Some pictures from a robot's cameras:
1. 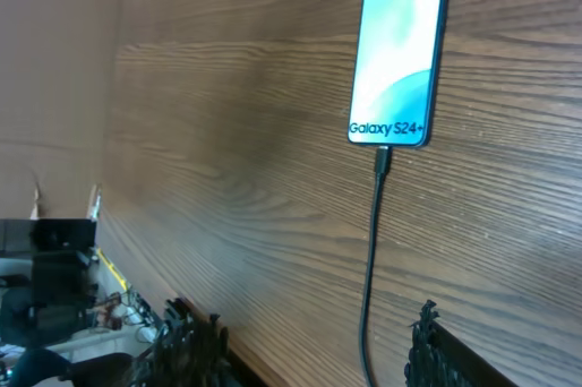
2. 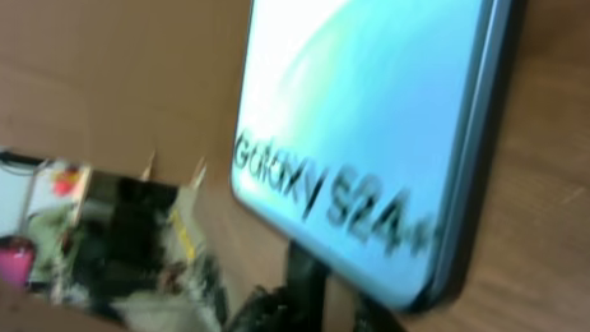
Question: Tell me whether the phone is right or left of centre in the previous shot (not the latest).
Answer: right

